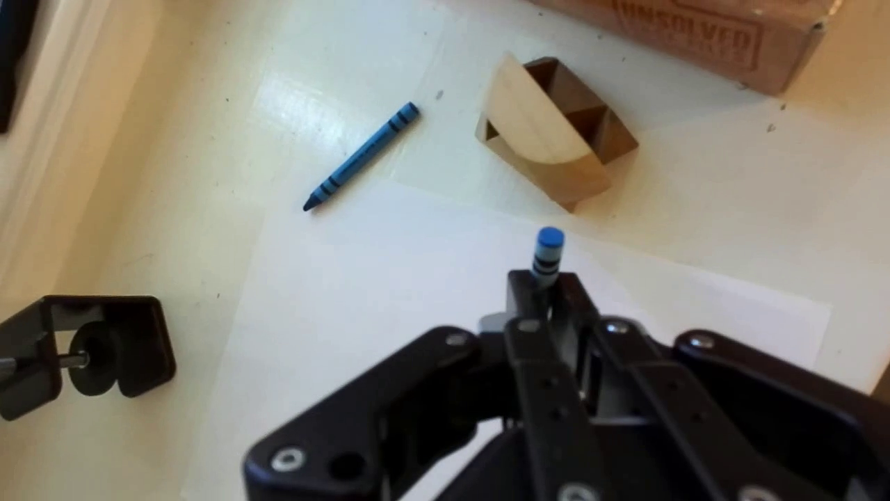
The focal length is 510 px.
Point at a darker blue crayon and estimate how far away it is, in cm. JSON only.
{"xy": [361, 156], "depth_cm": 27.4}
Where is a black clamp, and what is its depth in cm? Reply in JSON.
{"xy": [149, 341], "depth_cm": 32.0}
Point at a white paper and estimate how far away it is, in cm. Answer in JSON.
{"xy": [348, 292], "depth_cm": 27.7}
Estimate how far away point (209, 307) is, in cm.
31.5
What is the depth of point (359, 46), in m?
0.289
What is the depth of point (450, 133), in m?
0.262
